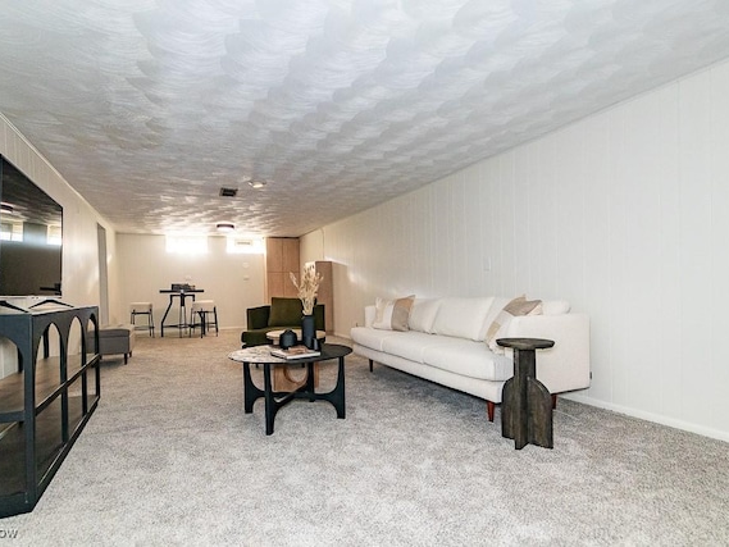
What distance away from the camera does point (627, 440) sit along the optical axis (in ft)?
9.00

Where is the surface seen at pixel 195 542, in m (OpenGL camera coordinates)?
(-0.65, -1.04, -1.70)

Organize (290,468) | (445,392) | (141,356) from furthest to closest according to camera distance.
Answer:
(141,356)
(445,392)
(290,468)

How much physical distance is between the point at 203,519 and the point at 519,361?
6.36 feet

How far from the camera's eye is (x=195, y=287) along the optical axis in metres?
10.3

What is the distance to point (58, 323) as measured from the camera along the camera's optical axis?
2.57 m

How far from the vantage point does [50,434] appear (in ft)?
9.21

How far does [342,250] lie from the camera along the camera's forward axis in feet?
27.2

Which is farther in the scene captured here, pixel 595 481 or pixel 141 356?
pixel 141 356

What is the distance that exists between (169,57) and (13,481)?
7.55 feet

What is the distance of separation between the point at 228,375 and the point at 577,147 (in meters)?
4.11

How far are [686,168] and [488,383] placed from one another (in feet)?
6.24

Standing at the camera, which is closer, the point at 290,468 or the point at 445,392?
the point at 290,468

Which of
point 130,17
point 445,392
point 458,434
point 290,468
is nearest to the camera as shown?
point 130,17

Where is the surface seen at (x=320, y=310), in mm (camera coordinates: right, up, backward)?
(-619, -525, -6239)

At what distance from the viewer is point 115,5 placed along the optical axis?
1.91m

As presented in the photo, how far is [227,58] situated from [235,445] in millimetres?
2292

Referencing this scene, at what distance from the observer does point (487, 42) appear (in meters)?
2.37

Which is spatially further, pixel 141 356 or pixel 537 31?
pixel 141 356

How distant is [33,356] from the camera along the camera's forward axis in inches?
79.5

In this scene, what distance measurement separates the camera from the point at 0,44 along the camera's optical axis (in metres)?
2.17

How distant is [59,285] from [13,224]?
1219 mm

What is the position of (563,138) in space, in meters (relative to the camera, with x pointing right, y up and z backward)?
(1.66, 1.13, -3.75)
